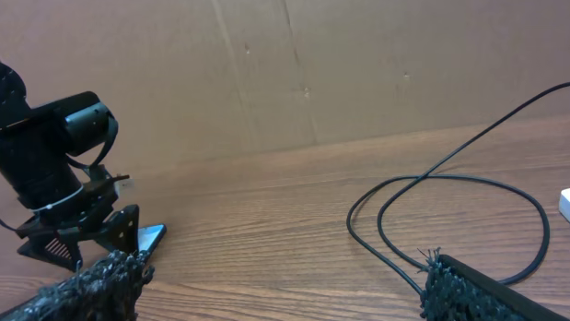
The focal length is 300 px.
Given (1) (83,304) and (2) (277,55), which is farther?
(2) (277,55)

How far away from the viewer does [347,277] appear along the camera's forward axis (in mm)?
315

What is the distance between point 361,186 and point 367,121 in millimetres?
183

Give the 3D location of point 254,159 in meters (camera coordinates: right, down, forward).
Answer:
(-0.067, -0.003, 0.668)

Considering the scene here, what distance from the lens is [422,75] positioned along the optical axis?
1.713 ft

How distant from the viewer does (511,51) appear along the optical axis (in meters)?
0.468

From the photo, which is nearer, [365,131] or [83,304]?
[83,304]

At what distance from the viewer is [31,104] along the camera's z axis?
84.1 centimetres

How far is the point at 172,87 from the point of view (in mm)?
684

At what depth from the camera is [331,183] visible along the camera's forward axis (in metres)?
0.487

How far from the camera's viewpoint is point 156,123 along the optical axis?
74.2 centimetres

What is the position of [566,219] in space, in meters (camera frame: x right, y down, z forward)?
(0.287, 0.060, 0.300)

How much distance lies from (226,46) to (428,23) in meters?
0.374

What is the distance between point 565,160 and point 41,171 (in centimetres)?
63.4

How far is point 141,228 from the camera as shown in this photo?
0.529 m

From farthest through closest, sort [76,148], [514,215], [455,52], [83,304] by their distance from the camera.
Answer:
1. [455,52]
2. [76,148]
3. [514,215]
4. [83,304]

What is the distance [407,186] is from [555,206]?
0.158 metres

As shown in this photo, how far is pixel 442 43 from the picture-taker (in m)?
0.493

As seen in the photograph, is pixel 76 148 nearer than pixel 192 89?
Yes

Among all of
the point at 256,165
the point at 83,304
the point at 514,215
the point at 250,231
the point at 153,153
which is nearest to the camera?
the point at 83,304

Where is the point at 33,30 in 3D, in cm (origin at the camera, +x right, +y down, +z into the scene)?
(-61.4, -31.6, 72.6)

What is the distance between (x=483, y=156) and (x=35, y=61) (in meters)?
1.023

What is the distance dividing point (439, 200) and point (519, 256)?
111 millimetres
